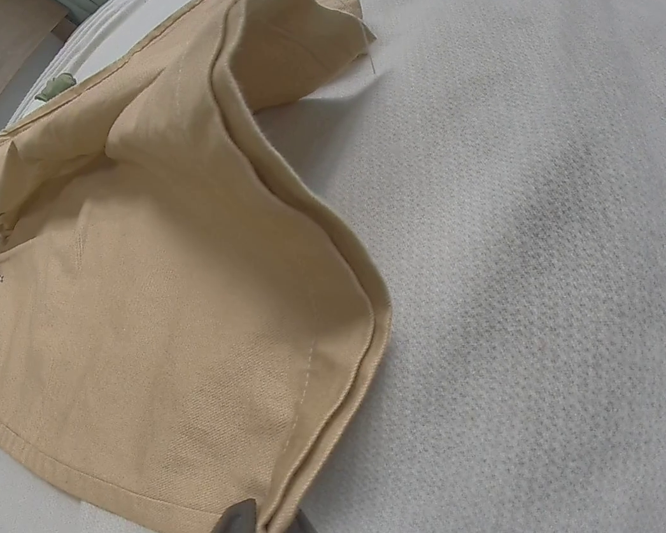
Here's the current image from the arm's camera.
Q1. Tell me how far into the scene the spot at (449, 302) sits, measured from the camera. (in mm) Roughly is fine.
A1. 85 mm

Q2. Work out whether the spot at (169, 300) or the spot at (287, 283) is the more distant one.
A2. the spot at (169, 300)

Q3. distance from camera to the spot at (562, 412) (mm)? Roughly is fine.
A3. 65 mm

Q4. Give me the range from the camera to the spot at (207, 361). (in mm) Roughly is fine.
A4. 101 mm

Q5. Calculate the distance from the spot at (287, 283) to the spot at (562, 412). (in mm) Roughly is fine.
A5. 81 mm

